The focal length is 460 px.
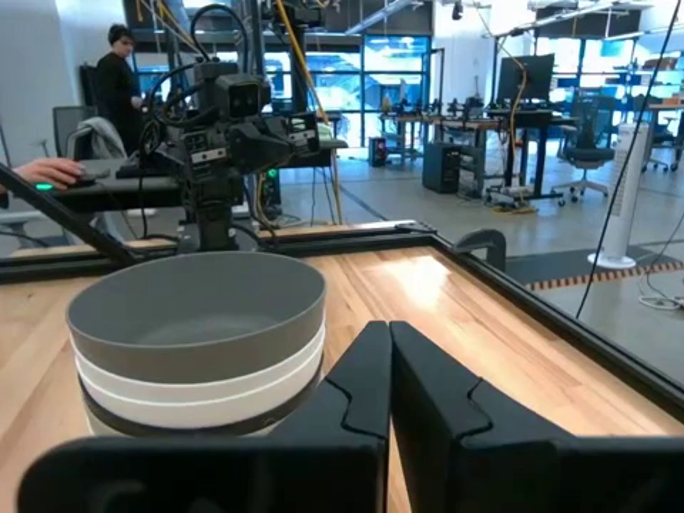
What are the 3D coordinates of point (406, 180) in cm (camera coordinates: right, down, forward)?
(75.9, -88.7, 538.0)

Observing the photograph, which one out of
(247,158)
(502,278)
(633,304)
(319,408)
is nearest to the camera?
(319,408)

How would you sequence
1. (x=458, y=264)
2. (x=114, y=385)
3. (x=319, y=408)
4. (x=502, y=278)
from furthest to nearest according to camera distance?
(x=458, y=264), (x=502, y=278), (x=114, y=385), (x=319, y=408)

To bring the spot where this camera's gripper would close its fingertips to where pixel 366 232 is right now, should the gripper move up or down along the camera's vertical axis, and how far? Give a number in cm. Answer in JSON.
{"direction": "up", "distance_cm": 6.3}

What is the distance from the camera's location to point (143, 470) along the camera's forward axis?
0.116 ft

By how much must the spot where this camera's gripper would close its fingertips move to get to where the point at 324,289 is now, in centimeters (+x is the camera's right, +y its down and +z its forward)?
(-2.4, 0.2, 18.8)

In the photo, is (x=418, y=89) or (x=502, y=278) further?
(x=418, y=89)

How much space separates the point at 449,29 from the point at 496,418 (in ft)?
19.362

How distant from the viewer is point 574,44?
16.296 feet

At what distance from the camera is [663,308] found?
2519mm

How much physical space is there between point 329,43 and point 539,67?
2.329m

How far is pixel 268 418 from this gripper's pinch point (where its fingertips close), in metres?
0.179

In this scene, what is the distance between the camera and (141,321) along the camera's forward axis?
33.7 cm

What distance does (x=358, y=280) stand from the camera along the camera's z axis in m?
0.672

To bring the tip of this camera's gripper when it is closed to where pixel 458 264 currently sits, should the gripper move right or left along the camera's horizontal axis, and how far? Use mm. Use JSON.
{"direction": "right", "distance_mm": 172}

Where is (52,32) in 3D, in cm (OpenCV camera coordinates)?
(-313.1, -242.7, 502.2)

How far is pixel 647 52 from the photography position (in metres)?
4.832

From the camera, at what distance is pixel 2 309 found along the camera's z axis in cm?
58.2

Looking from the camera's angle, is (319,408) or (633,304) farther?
(633,304)

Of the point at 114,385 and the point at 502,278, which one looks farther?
the point at 502,278

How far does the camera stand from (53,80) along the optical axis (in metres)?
5.134

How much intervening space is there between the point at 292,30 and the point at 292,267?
1.128m

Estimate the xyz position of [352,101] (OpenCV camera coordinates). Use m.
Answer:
(0.129, -1.810, 5.416)

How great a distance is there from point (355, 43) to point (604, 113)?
2.738 metres

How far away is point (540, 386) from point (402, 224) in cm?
50.7

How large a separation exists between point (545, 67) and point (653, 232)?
5.636 feet

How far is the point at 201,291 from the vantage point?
37.0 centimetres
